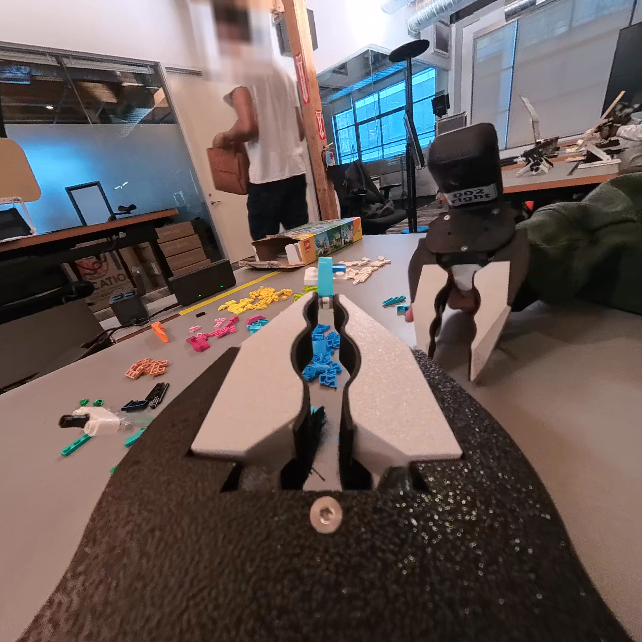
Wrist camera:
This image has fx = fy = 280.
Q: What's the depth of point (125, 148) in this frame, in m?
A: 3.219 meters
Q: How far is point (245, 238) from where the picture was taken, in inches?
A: 176.3 inches
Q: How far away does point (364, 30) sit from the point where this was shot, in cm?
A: 388.3 centimeters
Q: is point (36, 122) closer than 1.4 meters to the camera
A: no
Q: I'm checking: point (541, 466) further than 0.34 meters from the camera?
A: no
